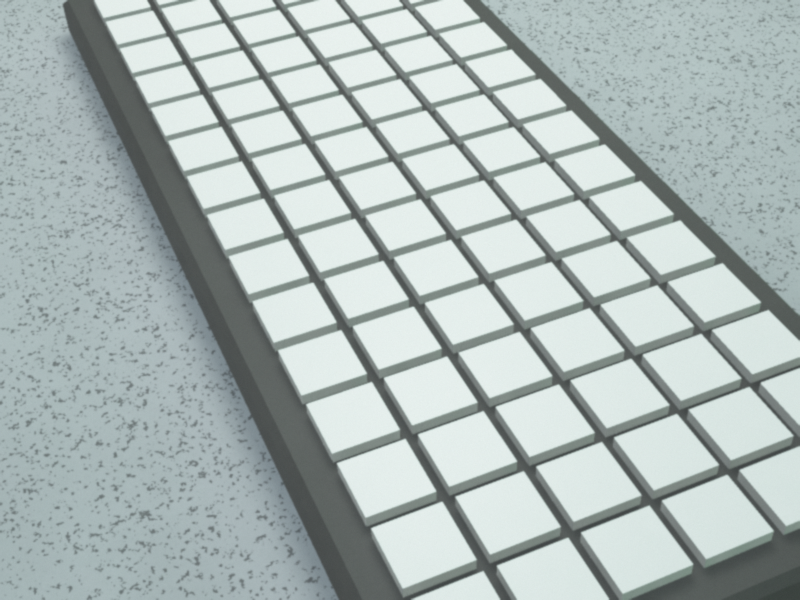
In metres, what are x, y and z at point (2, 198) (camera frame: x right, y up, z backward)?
(-0.118, 0.030, -0.366)

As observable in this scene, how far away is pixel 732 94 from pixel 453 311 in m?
0.150

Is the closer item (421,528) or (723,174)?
(421,528)

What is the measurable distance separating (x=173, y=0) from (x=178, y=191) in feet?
0.341

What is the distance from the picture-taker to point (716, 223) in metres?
0.346

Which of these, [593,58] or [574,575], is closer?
[574,575]

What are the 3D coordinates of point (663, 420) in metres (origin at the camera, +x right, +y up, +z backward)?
(0.058, -0.026, -0.270)

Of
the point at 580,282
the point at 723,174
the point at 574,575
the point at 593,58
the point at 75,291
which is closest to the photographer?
the point at 574,575

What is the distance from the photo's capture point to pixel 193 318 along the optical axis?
1.065 feet

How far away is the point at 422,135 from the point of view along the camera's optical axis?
353mm

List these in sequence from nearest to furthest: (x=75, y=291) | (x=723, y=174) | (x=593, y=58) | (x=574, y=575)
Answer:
(x=574, y=575) → (x=75, y=291) → (x=723, y=174) → (x=593, y=58)

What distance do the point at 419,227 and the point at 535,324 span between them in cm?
4.5

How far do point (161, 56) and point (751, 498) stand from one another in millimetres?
232

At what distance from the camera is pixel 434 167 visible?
1.121ft

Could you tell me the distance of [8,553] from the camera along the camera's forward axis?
0.888 ft

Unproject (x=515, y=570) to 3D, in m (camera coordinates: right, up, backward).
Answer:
(0.023, -0.053, -0.243)

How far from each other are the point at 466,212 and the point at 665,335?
6.6cm

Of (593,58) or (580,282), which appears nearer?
(580,282)

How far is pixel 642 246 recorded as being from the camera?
0.314m

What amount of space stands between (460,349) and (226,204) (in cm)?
8.3

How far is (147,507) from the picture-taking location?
27.9 centimetres

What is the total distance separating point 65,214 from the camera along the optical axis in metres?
0.360

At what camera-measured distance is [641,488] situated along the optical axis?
260 mm
